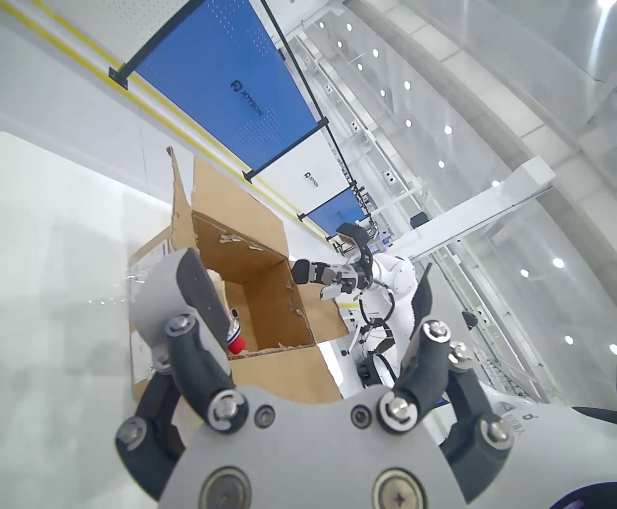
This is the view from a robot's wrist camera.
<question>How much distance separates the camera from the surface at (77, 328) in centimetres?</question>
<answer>I'd say 29 cm.</answer>
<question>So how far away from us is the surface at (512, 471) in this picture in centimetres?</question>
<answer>Looks like 26 cm.</answer>
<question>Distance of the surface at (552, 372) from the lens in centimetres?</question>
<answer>Approximately 536 cm.</answer>
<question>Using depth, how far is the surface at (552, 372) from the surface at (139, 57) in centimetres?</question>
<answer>Looks like 941 cm.</answer>
